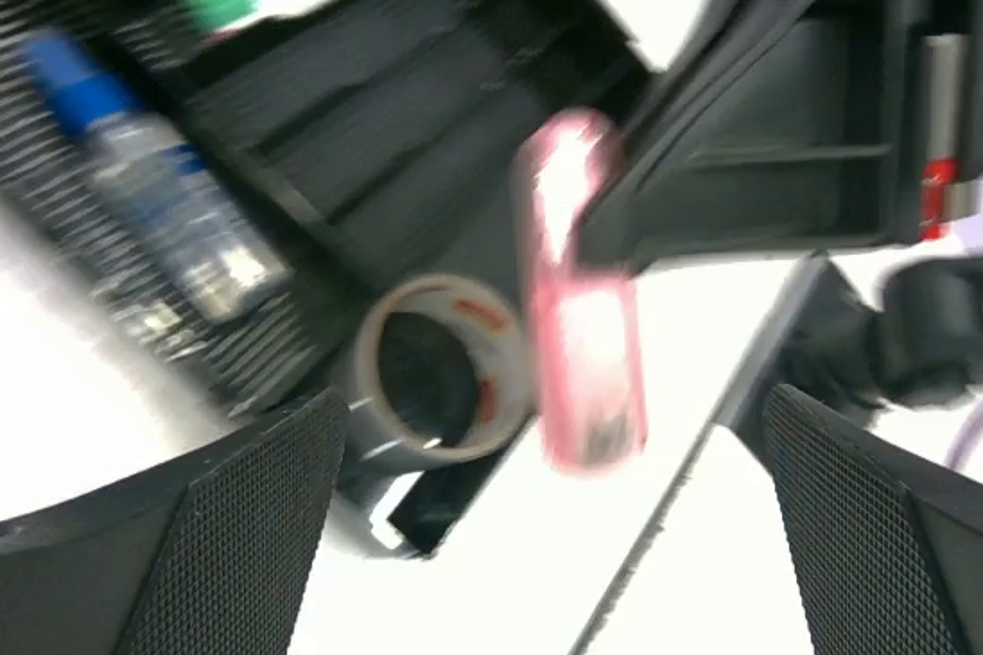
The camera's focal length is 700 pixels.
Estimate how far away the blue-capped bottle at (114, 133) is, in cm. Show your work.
True size ~ 13.4 cm
Edge pixels: (33, 31), (252, 308)
Size in the image = sqrt((252 - 33)**2 + (308 - 31)**2) = 353 px
Depth = focal length * true size / size in the image = 700 * 13.4 / 353 = 26.6 cm
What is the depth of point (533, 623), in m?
0.351
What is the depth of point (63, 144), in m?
0.281
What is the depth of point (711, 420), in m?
0.461
